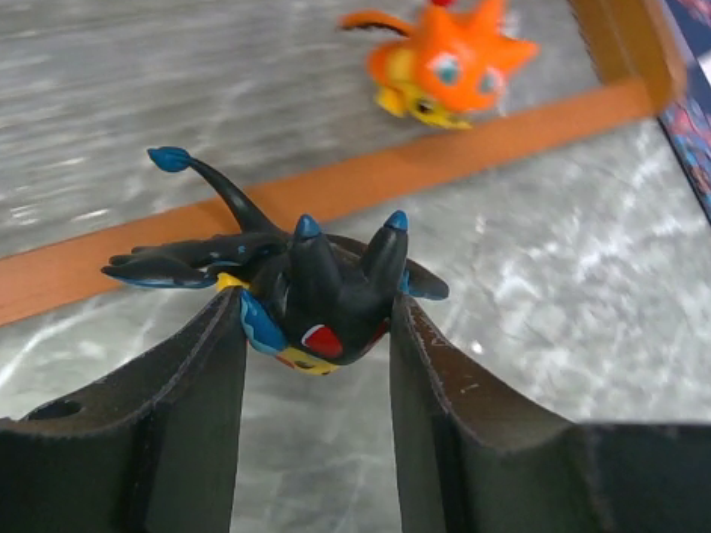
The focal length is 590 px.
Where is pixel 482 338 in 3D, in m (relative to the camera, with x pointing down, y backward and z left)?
(0.032, -0.268, -0.057)

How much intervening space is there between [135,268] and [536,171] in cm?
20.9

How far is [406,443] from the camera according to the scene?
0.099 metres

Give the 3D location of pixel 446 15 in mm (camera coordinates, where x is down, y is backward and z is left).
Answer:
(-79, -181, -28)

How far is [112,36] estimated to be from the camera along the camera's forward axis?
0.725ft

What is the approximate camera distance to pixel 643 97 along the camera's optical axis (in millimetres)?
291

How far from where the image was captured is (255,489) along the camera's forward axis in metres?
0.223

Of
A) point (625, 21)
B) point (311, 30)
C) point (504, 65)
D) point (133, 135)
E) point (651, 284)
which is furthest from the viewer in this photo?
point (651, 284)

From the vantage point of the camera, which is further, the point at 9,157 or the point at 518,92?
the point at 518,92

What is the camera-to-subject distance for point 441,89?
7.51 inches

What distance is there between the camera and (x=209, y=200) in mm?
205

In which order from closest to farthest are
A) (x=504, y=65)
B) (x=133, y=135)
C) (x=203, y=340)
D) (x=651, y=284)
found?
1. (x=203, y=340)
2. (x=504, y=65)
3. (x=133, y=135)
4. (x=651, y=284)

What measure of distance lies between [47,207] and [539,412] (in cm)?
19.0

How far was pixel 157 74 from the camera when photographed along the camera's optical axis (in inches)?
8.90

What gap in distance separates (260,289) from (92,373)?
9.9cm

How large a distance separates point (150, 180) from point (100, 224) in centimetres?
2.4

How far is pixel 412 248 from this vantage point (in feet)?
0.852

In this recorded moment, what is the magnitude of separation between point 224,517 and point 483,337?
17.8 cm

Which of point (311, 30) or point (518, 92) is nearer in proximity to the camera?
point (311, 30)

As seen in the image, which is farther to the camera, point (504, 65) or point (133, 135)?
point (133, 135)

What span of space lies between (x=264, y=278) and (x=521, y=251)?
171mm

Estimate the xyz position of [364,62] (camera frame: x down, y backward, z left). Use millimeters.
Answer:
(-92, -261, -4)

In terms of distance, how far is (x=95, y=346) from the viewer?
0.683ft
